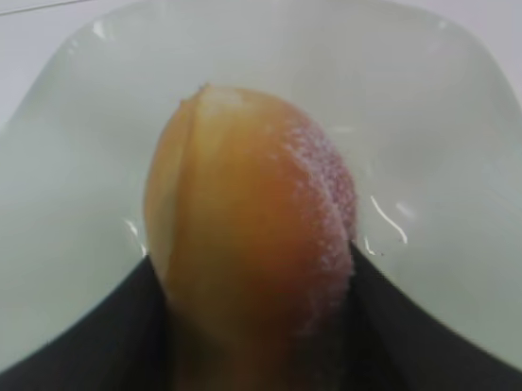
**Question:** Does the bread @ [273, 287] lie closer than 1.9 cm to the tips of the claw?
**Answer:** no

